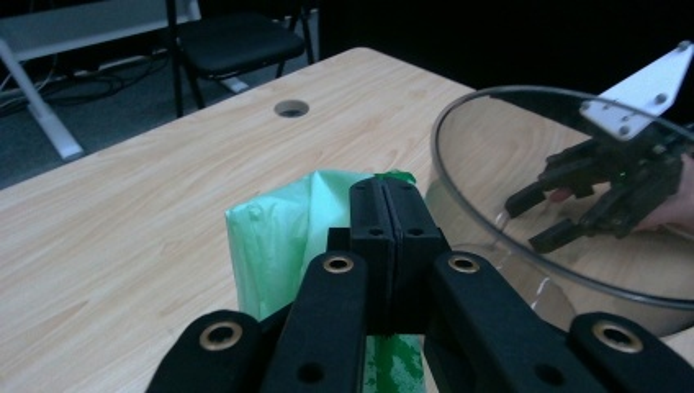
> Checking: how far is the spot at (138, 257) from my camera right now? Roughly is fine.
32 centimetres
> At what distance from the camera does the spot at (41, 316) appear? Roughly is fine.
27 centimetres
> distance from camera to the spot at (139, 267)? Roughly is fine.
31 centimetres
> Depth to the spot at (113, 141), please. Roughly is fine.
146 centimetres
> which one closer to camera, the spot at (432, 53) or the spot at (598, 130)?
the spot at (598, 130)
> How far does the camera sit from the spot at (370, 107)? Roughly is fine.
52 centimetres
> Tell me the distance between the spot at (41, 316) and the spot at (598, 130). Roughly is fine.
43 centimetres
